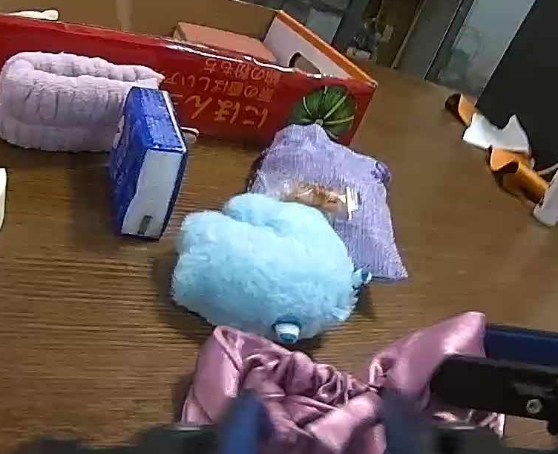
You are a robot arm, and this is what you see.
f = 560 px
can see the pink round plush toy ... no
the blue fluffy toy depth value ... 24 cm
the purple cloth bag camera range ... 30 cm
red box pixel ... (220, 94)
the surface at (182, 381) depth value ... 21 cm
